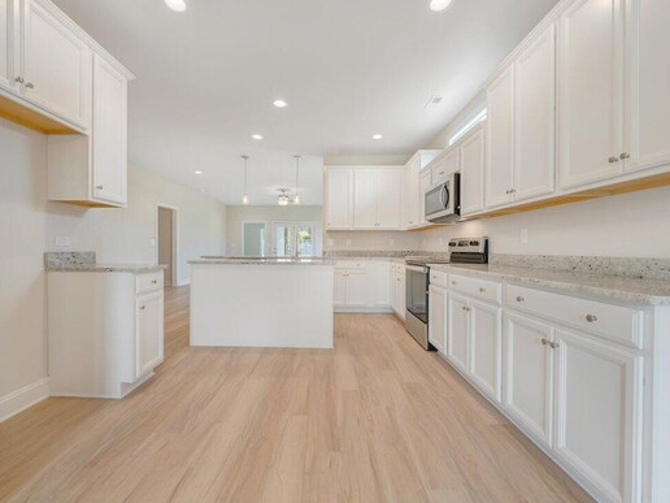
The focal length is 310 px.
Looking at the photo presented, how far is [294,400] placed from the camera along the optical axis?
210cm

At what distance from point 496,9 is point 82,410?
12.7 feet

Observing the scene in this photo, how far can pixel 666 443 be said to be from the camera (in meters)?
1.05

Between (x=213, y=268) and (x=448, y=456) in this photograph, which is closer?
(x=448, y=456)

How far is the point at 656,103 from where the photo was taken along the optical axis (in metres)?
1.29

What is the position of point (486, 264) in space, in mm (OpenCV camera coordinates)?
(1445, 124, 3033)

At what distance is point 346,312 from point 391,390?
2.84 metres

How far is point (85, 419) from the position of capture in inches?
71.7

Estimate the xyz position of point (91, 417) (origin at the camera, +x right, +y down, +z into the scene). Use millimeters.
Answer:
(-1530, 1040, 1836)

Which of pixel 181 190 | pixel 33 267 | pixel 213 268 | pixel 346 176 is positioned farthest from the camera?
pixel 181 190

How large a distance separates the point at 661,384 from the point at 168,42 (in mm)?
3475

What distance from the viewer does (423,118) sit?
13.1ft

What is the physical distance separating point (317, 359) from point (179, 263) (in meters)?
6.25

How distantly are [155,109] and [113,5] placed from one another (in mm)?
1679

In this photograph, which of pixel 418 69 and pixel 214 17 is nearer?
pixel 214 17

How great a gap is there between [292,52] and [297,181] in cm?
491

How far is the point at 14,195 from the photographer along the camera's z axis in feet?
6.14

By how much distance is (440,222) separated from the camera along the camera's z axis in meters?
3.94

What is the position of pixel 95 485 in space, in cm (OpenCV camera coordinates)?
(-107, 104, 131)

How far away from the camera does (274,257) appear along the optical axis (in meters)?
3.63

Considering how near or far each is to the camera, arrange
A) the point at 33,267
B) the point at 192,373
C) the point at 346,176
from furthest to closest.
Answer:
the point at 346,176, the point at 192,373, the point at 33,267

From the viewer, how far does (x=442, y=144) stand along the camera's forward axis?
15.1 ft

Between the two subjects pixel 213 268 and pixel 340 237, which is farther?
pixel 340 237
